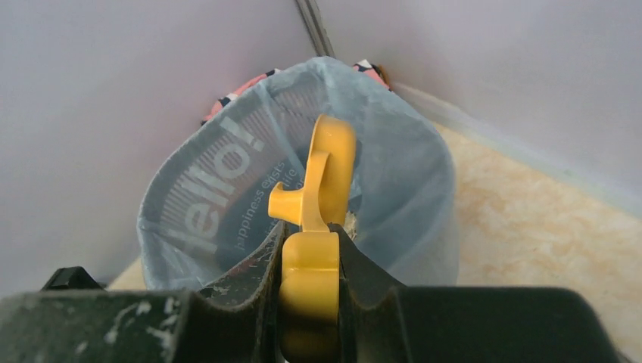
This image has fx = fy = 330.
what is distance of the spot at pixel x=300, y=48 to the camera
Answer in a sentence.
The camera is separated from the spot at pixel x=300, y=48 by 74.8 cm.
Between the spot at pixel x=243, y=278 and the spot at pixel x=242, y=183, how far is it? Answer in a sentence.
From the spot at pixel x=242, y=183 to the spot at pixel x=243, y=278 it is 30.4 cm.
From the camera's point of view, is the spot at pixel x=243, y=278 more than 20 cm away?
Nope.
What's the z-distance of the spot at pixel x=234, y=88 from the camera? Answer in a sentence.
The picture puts the spot at pixel x=234, y=88 at a depth of 69.2 cm.
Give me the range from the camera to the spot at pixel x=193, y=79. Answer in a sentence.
Along the camera's viewing axis, the spot at pixel x=193, y=79 is 62.7 cm out.
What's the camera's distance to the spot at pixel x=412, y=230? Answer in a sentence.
The distance between the lens and the spot at pixel x=412, y=230 is 21.6 cm.
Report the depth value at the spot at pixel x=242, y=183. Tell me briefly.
The spot at pixel x=242, y=183 sits 38.2 cm from the camera.
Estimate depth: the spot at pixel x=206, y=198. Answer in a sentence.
The range from the camera to the spot at pixel x=206, y=198 is 36.1 cm.
